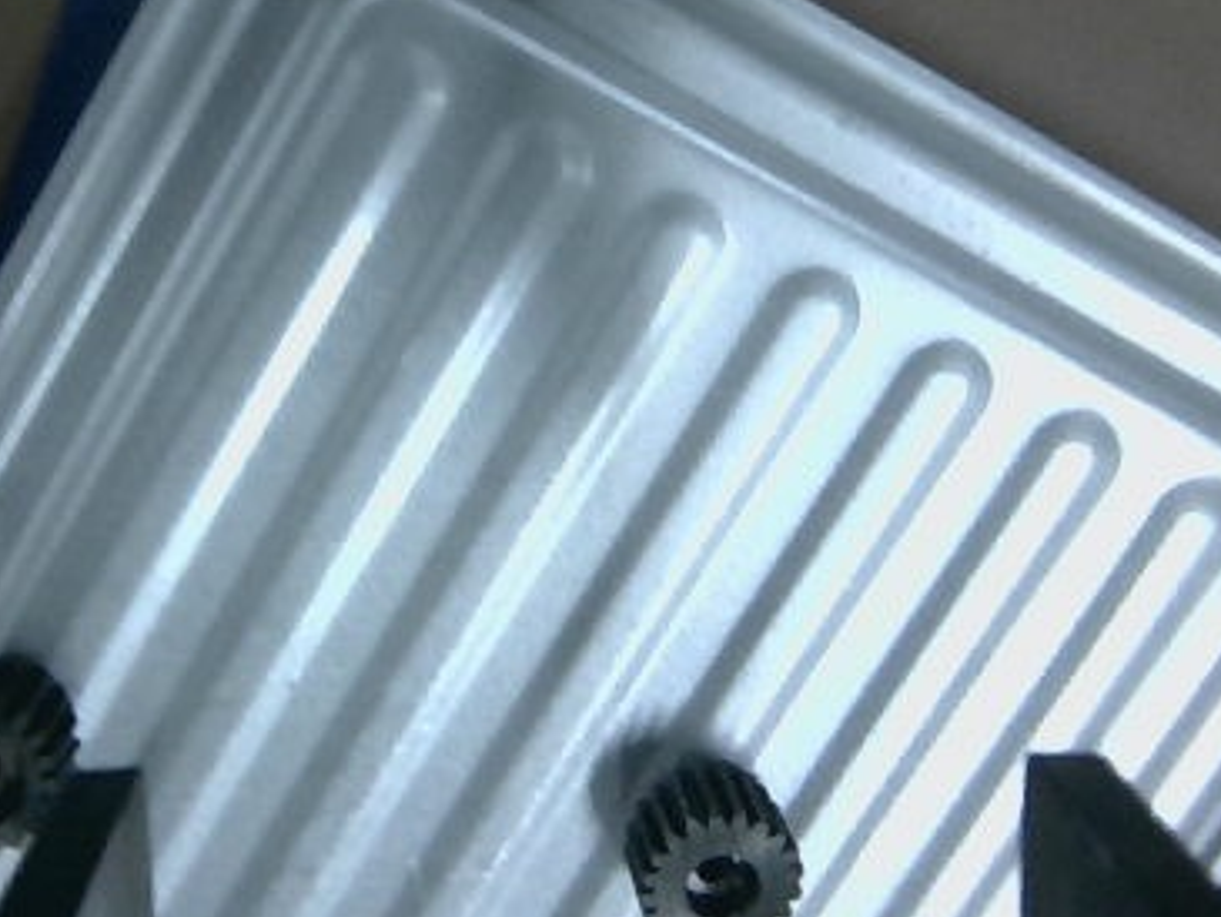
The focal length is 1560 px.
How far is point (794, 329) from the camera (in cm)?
19.5
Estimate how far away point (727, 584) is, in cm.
20.1
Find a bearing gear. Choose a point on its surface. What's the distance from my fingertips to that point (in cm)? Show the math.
Where the fingertips would meet: pixel (576, 808), depth ≈ 16.0 cm
Bearing gear: pixel (710, 851), depth ≈ 19.7 cm
Ahead = object depth − fingertip depth = 19.7 − 16.0 = 3.7 cm
Right of the fingertips ≈ 2.0 cm
Down from the fingertips ≈ 1.9 cm
Straight-line distance = √(ahead² + right² + down²) = √(3.7² + 2.0² + 1.9²) = 4.6 cm
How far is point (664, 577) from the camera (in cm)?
20.0
